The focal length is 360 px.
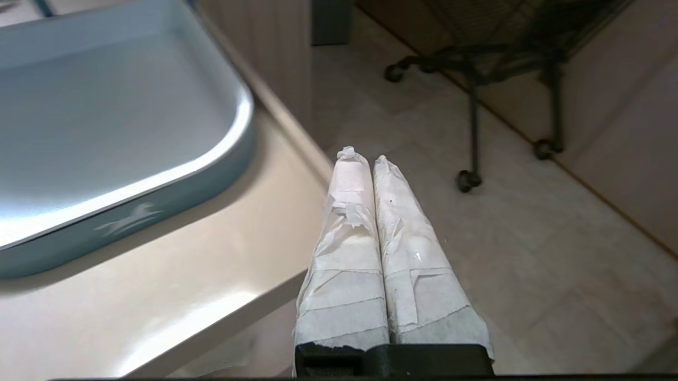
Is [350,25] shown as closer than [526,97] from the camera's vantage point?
No

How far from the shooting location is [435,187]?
5.179 ft

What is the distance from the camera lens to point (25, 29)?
48.4 cm

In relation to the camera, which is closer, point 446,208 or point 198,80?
point 198,80

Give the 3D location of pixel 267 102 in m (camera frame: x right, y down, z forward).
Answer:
(-0.091, -0.111, 0.455)

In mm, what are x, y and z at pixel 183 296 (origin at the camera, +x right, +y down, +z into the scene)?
(-147, 101, 338)

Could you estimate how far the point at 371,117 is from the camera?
1785 mm

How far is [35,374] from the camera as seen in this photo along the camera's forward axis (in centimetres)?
29.4

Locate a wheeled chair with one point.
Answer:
[471, 76]

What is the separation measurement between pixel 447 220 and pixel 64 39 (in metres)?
1.34

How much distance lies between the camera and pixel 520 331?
1.27 meters

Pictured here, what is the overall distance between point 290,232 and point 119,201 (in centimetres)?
16.3

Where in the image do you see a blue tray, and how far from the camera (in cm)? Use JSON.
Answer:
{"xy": [149, 210], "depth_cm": 35.8}

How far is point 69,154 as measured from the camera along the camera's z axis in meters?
0.42

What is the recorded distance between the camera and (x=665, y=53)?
117.6cm

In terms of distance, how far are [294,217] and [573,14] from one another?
1217mm

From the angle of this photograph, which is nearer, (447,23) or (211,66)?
(211,66)

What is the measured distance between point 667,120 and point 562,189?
1.548 feet

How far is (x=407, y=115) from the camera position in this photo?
5.953 ft
